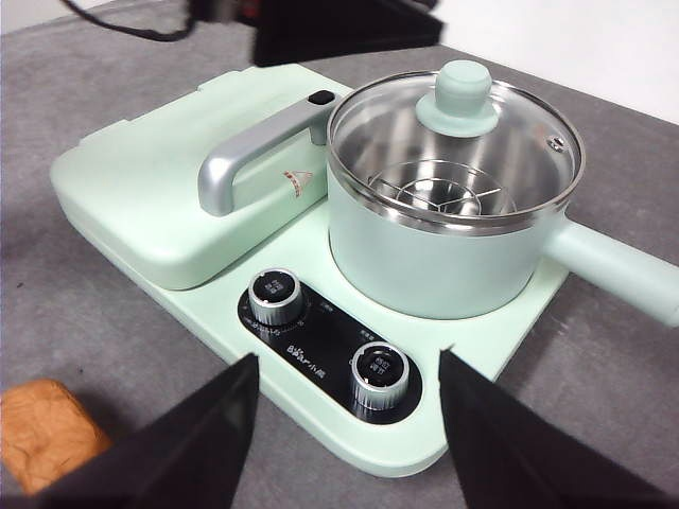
Prompt: Give me the range from the camera to the mint-green cylindrical pot located at column 446, row 255. In m, please. A rough figure will do.
Response: around 0.27 meters

Prompt: Left or right of the gripper: the mint-green cylindrical pot located at column 446, row 255?
Response: right

